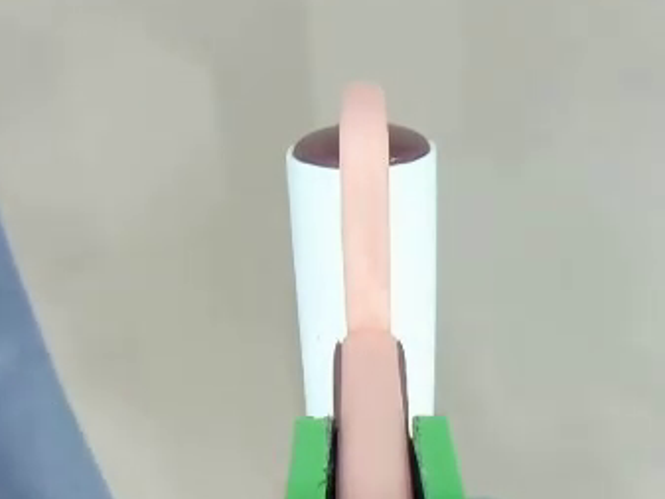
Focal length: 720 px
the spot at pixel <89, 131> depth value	12.7 in
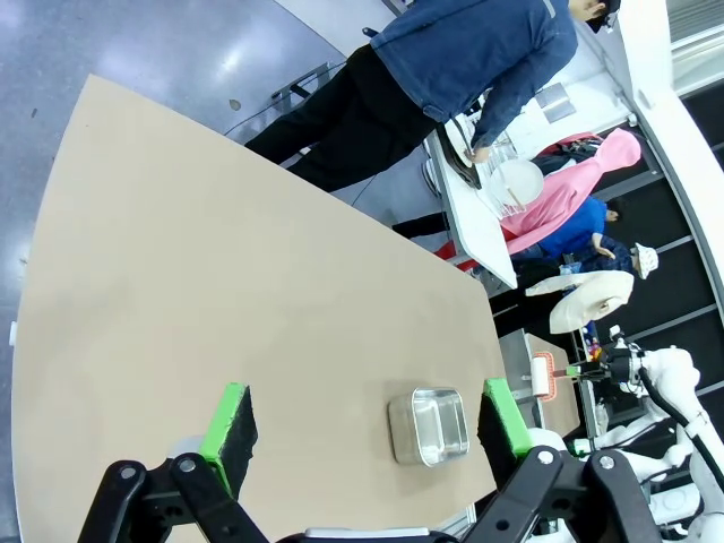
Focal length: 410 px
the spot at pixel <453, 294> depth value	40.3 in
